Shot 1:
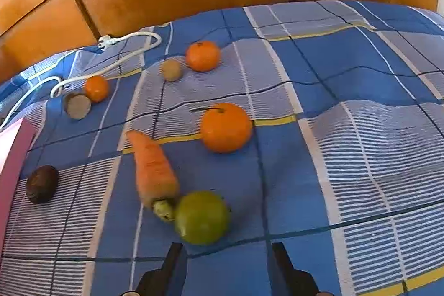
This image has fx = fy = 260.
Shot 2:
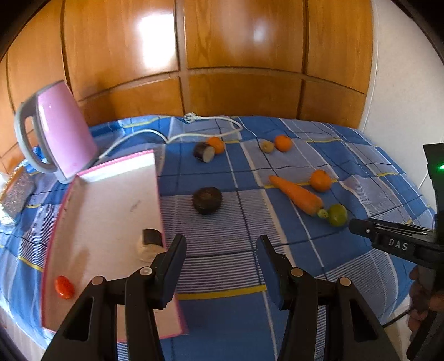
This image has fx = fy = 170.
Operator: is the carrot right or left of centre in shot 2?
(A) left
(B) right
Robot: B
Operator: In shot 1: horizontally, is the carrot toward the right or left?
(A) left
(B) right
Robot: A
